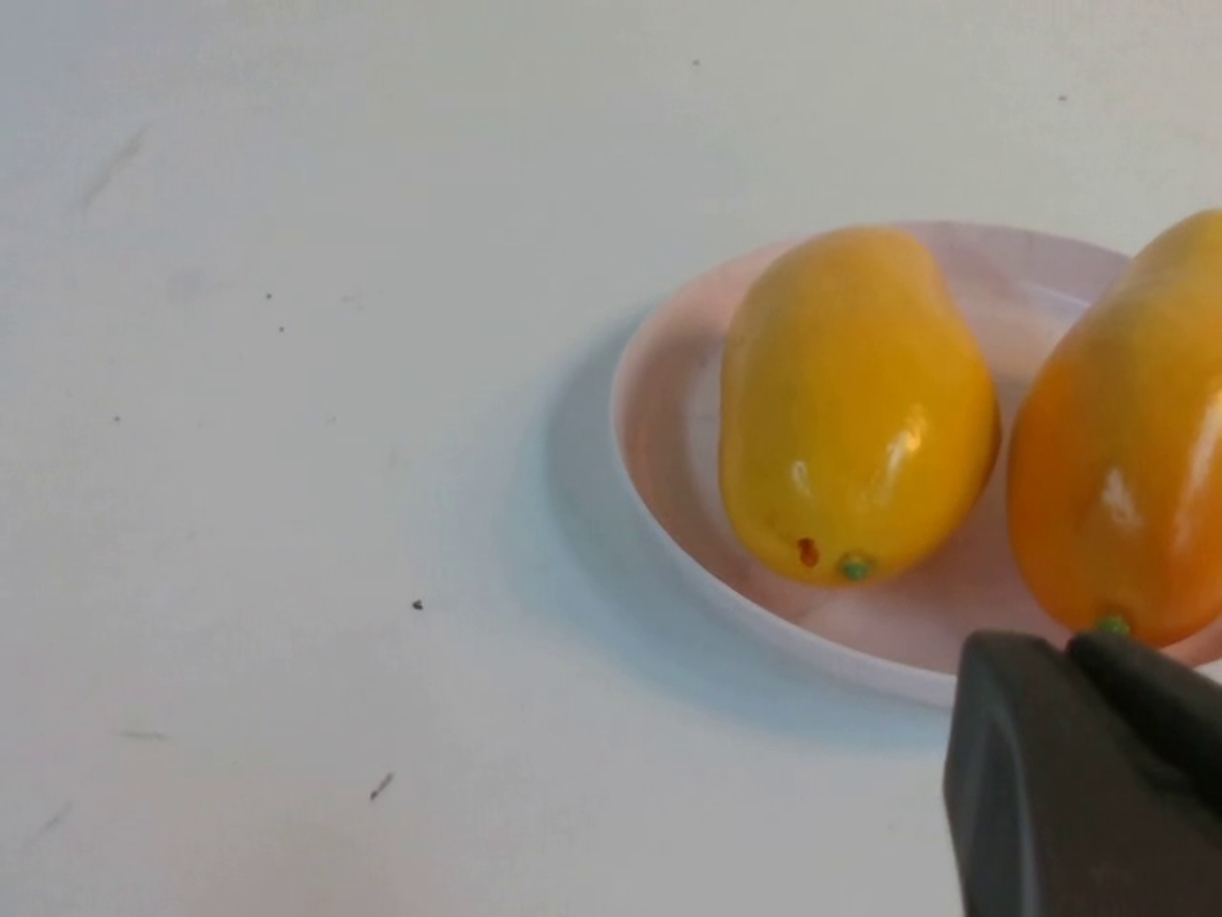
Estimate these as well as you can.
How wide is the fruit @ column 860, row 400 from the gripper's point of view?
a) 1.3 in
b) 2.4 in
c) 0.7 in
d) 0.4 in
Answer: b
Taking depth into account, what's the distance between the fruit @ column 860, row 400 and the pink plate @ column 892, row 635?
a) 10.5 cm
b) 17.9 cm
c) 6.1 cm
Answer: c
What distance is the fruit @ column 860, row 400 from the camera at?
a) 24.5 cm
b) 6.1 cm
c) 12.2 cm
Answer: a
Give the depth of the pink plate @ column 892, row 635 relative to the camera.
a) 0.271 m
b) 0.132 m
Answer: a
